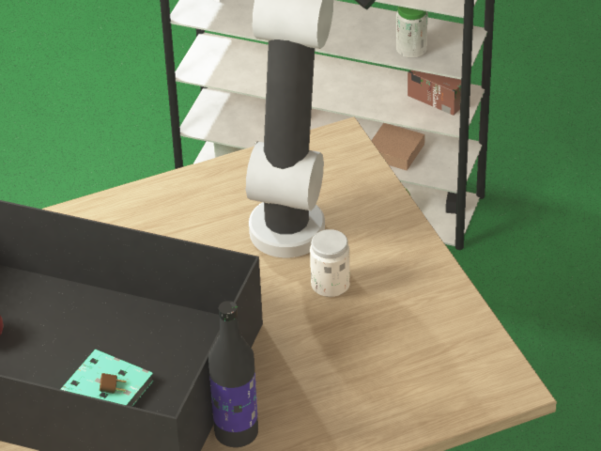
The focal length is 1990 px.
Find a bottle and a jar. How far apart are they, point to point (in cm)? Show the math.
Bottle: at (233, 382), depth ≈ 328.8 cm
Jar: at (330, 263), depth ≈ 359.4 cm
Offset across the image ≈ 25.2 cm
Depth offset = 359.4 - 328.8 = 30.6 cm
Total distance = sqrt(offset across the image^2 + depth offset^2) = sqrt(25.2^2 + 30.6^2) = 39.6 cm
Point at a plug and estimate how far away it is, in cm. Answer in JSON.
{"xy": [110, 383], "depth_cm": 345.7}
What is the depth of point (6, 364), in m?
3.552
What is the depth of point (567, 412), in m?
4.461
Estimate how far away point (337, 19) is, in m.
4.684
